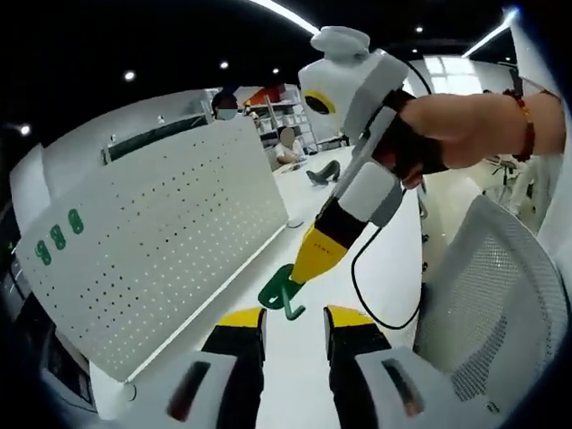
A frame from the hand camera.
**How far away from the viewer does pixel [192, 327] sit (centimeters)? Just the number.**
33.3

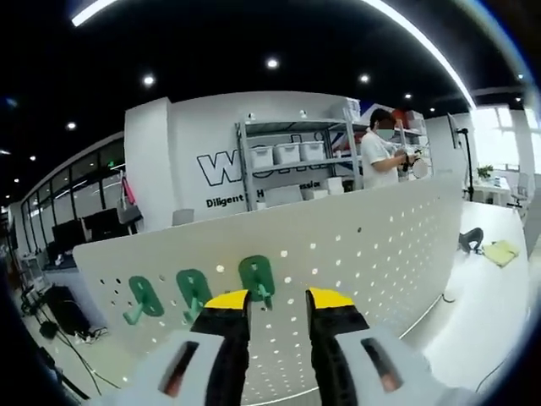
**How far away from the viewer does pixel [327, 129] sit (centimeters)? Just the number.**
268.6

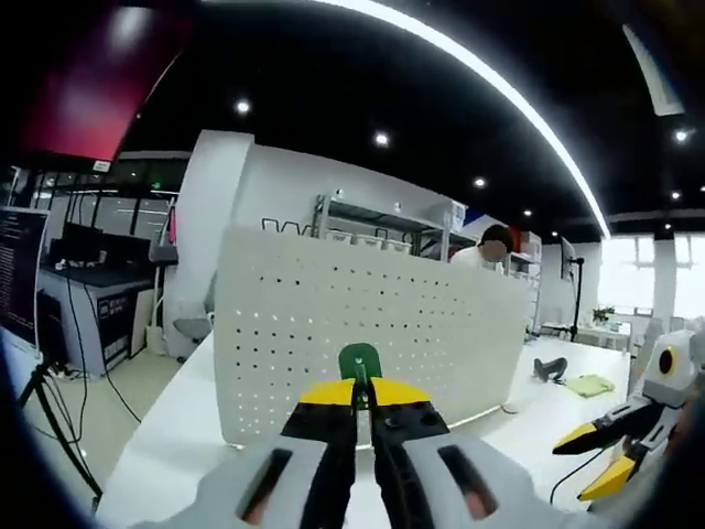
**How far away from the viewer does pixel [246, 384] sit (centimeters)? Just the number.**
29.0

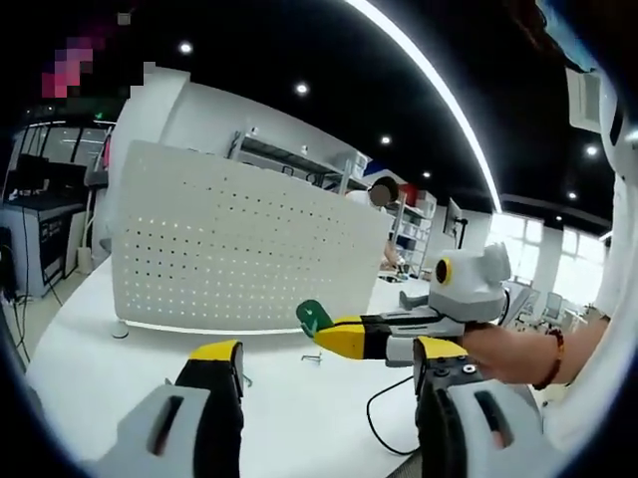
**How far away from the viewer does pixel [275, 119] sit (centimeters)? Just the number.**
265.7

